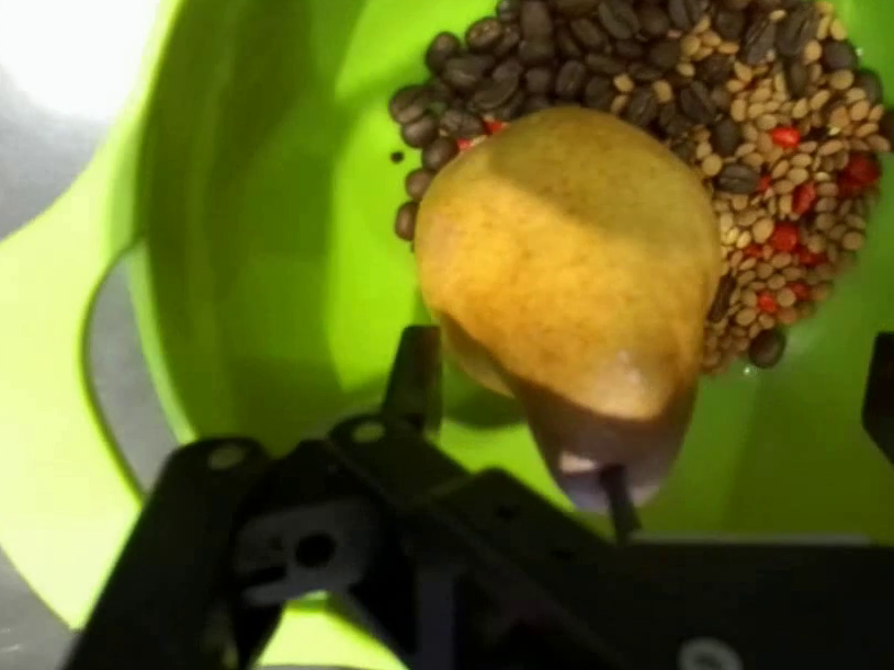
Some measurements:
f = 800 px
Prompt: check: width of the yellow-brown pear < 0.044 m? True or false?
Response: false

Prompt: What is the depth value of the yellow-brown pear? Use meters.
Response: 0.151

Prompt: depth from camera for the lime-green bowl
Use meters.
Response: 0.166

